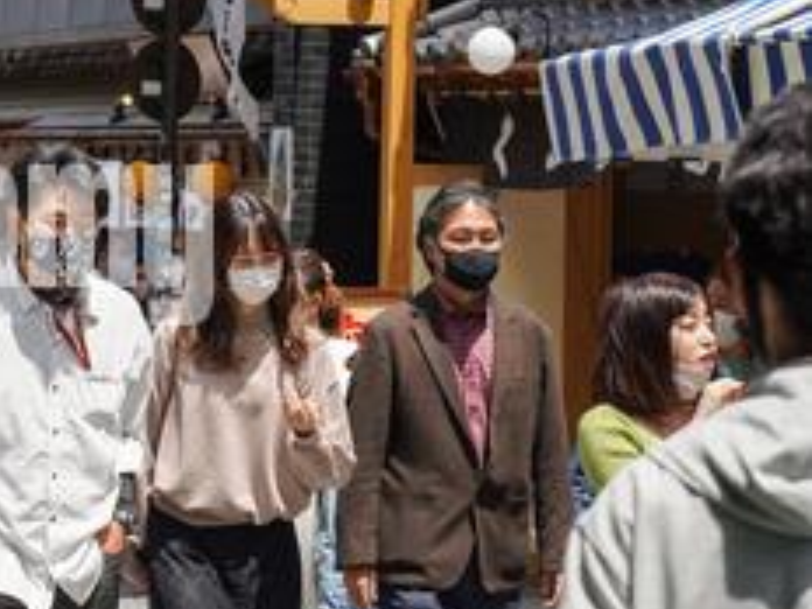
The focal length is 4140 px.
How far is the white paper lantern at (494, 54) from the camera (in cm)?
1965.2
